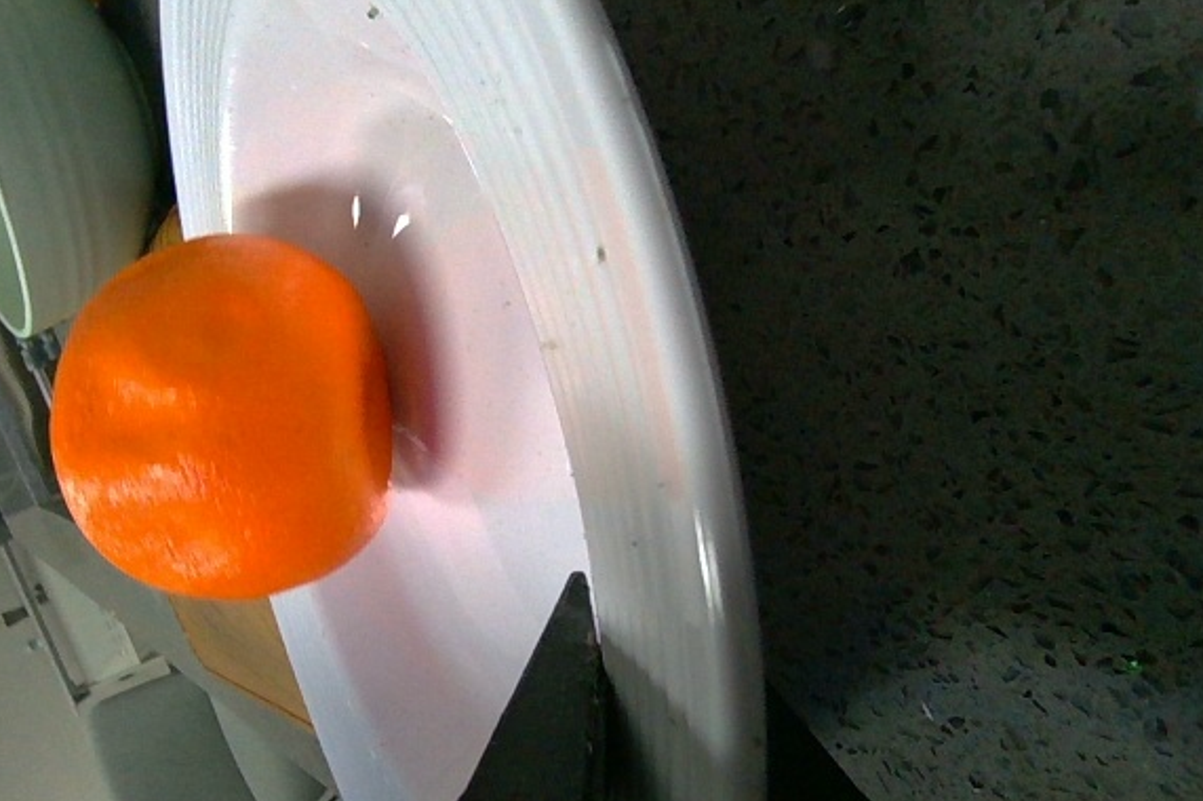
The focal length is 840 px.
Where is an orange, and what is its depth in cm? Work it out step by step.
Pixel: (224, 391)
Opposite edges: (221, 237), (221, 597)
Size in pixels = 597 - 237 = 360 px
Real size: about 6.5 cm
Distance from the camera = focal length * real size / size in pixels = 840 * 6.5 / 360 = 15.2 cm
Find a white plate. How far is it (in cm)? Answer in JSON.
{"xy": [462, 112], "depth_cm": 7.3}
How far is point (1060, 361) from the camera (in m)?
0.092
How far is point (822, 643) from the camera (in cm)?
13.4
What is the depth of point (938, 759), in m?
0.124
